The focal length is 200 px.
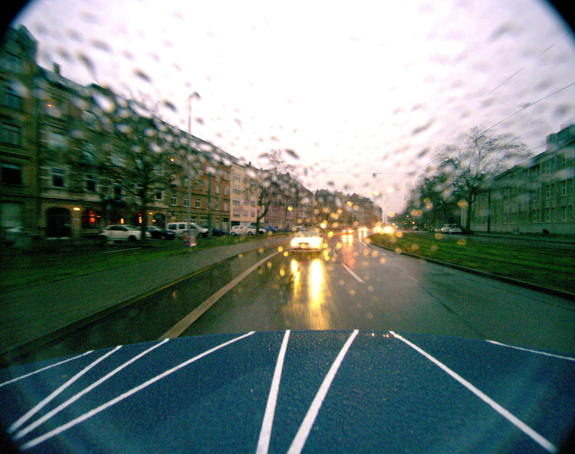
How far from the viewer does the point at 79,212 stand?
22.5 m

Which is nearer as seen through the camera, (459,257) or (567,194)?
(459,257)

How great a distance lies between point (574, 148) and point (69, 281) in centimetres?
4852

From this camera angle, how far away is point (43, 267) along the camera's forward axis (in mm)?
7533

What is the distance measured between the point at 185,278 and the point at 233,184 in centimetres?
4098

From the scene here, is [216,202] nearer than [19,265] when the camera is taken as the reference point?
No

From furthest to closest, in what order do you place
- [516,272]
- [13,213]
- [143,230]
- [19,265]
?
[13,213] → [143,230] → [19,265] → [516,272]

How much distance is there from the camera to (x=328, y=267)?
834 centimetres

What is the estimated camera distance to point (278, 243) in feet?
67.5

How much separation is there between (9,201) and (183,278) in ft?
82.9

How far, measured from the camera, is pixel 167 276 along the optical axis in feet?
21.8

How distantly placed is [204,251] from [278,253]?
4.61 meters

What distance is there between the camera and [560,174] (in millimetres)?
28327

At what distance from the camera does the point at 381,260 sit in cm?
966

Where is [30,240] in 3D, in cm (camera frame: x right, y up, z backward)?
(-1432, -64, -1118)

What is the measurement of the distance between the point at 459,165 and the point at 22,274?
46.4 m

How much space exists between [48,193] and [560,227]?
62279 mm

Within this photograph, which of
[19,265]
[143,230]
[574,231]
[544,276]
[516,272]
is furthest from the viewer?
[574,231]

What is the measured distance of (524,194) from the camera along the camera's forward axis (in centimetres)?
3604

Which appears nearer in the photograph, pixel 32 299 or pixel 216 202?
pixel 32 299

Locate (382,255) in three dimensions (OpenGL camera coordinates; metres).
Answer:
(5.23, -1.45, -11.25)

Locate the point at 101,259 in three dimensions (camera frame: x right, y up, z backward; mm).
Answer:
(-8620, -1391, -9320)

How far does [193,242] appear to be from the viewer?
1121cm
